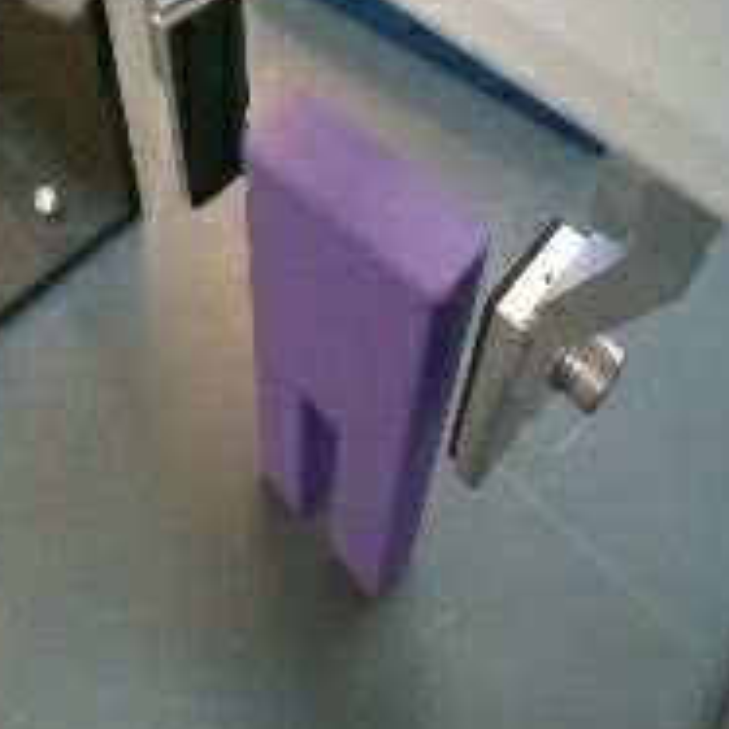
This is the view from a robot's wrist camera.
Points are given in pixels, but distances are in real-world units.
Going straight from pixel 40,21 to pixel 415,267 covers 19.9 centimetres.
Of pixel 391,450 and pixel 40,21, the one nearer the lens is pixel 391,450.
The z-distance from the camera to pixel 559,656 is 18.7 centimetres.
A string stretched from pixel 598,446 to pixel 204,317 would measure 15.2 centimetres.
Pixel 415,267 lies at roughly 11.6 centimetres from the camera.
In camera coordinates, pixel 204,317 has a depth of 23.8 centimetres.
